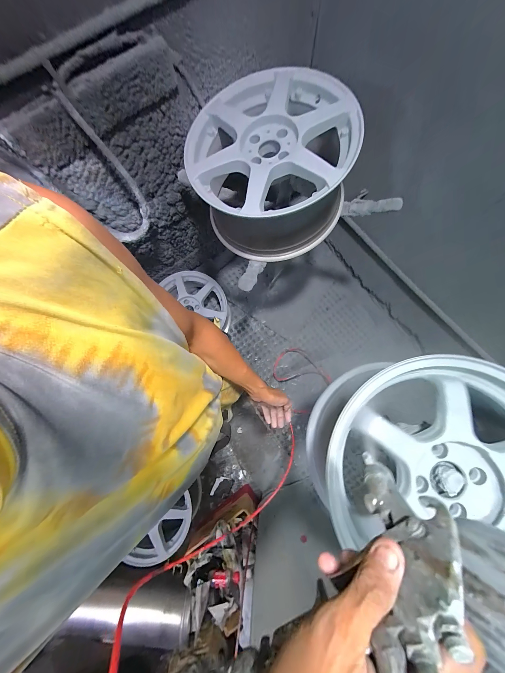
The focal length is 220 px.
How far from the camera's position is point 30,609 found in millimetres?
149

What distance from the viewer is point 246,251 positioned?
2.368 ft

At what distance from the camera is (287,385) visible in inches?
54.82

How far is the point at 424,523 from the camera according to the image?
16.3 centimetres

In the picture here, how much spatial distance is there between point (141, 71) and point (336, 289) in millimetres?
1288

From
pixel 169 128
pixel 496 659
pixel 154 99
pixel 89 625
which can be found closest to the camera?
pixel 496 659

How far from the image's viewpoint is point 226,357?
0.465 m

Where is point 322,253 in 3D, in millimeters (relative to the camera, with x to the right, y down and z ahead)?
(455, -543, 1457)

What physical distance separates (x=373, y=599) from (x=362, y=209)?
2.702 ft

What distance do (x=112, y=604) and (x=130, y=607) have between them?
0.293 ft

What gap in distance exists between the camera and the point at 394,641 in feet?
0.418

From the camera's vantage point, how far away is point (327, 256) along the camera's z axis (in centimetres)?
147.2

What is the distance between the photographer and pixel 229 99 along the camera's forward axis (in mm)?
648

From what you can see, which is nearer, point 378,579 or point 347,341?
point 378,579

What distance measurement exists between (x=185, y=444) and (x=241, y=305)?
4.026ft

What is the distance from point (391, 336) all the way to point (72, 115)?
1676mm

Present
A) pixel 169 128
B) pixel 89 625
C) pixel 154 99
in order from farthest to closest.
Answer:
pixel 89 625
pixel 169 128
pixel 154 99

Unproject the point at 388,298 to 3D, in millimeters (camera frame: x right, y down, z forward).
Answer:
(877, -243, 1445)

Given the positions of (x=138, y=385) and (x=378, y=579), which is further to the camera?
(x=138, y=385)

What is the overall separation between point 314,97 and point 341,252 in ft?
2.943

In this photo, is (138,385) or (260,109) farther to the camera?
(260,109)

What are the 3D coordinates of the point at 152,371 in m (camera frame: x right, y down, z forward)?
(-0.097, 0.034, 0.217)

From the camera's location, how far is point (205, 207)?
1016mm
